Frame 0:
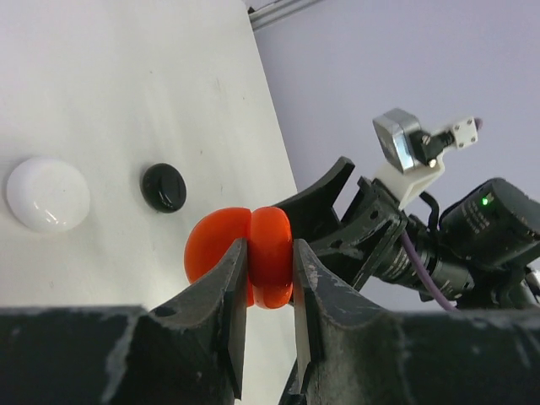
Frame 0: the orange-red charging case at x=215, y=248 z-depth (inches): 6
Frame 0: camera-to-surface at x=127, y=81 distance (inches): 13
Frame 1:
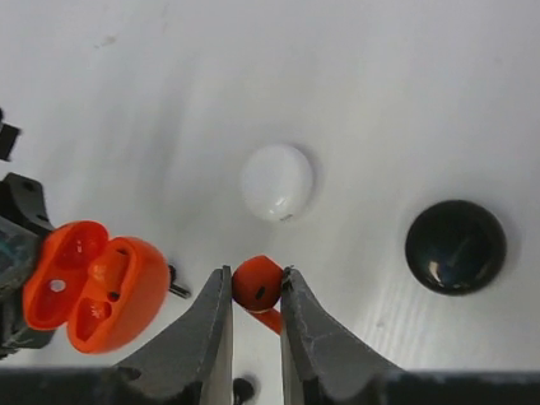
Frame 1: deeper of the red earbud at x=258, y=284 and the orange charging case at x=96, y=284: orange charging case
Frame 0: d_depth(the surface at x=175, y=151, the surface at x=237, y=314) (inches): 10
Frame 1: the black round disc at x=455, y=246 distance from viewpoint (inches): 10
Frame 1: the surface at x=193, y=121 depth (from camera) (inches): 15
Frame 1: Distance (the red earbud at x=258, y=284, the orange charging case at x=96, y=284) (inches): 3
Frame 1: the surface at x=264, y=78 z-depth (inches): 14
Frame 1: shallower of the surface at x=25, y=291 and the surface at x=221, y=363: surface at x=221, y=363
